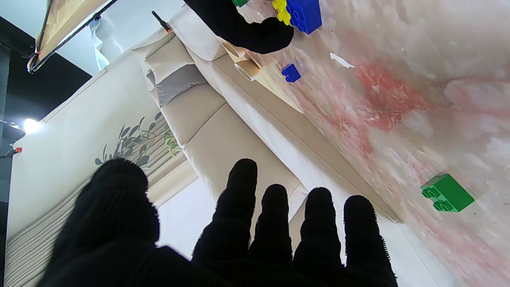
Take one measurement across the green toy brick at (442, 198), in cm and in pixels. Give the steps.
Real size ≈ 3.4 cm
Opposite edges: (434, 207), (458, 183)
Size in pixels = √((458 - 434)² + (207 - 183)²) = 34 px
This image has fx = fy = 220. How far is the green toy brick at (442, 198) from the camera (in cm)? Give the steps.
Distance = focal length × real size / size in pixels = 220 × 3.4 / 34 = 22.0 cm
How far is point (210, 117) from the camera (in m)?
0.70
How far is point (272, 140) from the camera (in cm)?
60.5
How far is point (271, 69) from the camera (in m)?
0.55
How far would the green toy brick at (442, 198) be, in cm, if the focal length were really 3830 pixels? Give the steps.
Distance = focal length × real size / size in pixels = 3830 × 3.4 / 34 = 383.0 cm
